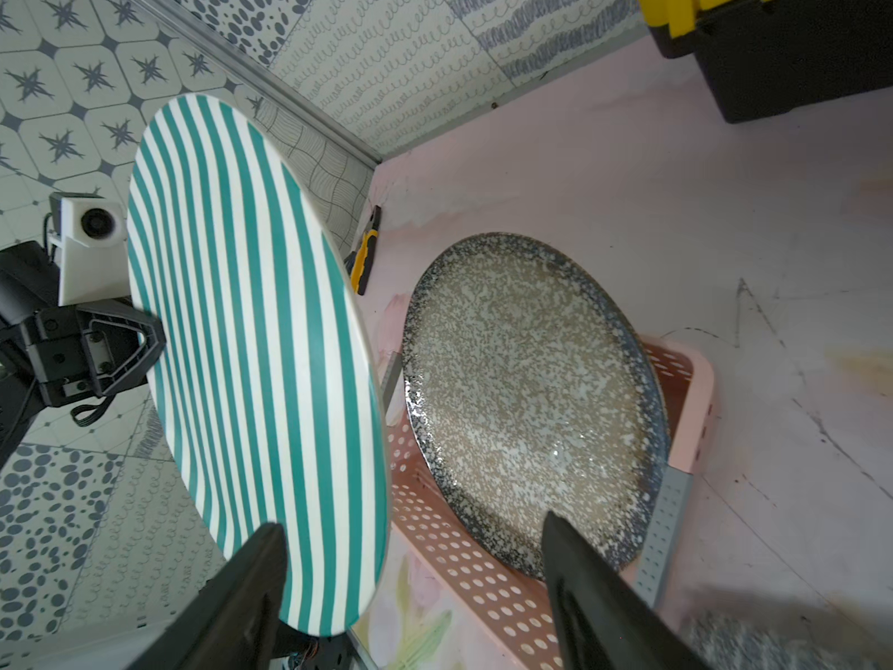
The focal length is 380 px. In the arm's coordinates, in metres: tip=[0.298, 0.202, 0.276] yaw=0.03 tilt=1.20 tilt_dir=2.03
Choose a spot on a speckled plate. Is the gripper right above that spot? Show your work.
Speckled plate: at (527, 394)
Spot straight below the gripper: (653, 562)
Error right in the picture ≈ -0.072 m
Error up in the picture ≈ 0.117 m
Picture right, in the arm's axes = (cos(yaw), sin(yaw)) = (cos(0.03), sin(0.03)) = (1.000, 0.030)
Picture up, in the arm's axes = (-sin(yaw), cos(yaw)) = (-0.030, 1.000)
Move = error right · picture right + error up · picture up = -0.072 · (1.000, 0.030) + 0.117 · (-0.030, 1.000) = (-0.076, 0.115) m
Target = tip + move = (0.298, 0.202) + (-0.076, 0.115) = (0.222, 0.317) m
Distance to move = √((-0.076)² + 0.115²) = 0.138 m
Lined up (within 0.02 m)? 0.138 ≥ 0.02, so no
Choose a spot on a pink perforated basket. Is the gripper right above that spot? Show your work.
Pink perforated basket: at (475, 579)
Spot straight below the gripper: (653, 562)
Error right in the picture ≈ -0.149 m
Error up in the picture ≈ -0.010 m
Picture right, in the arm's axes = (cos(yaw), sin(yaw)) = (cos(0.03), sin(0.03)) = (1.000, 0.030)
Picture up, in the arm's axes = (-sin(yaw), cos(yaw)) = (-0.030, 1.000)
Move = error right · picture right + error up · picture up = -0.149 · (1.000, 0.030) + (-0.010) · (-0.030, 1.000) = (-0.149, -0.014) m
Target = tip + move = (0.298, 0.202) + (-0.149, -0.014) = (0.149, 0.188) m
Distance to move = √((-0.149)² + (-0.014)²) = 0.150 m
Lined up (within 0.02 m)? 0.150 ≥ 0.02, so no
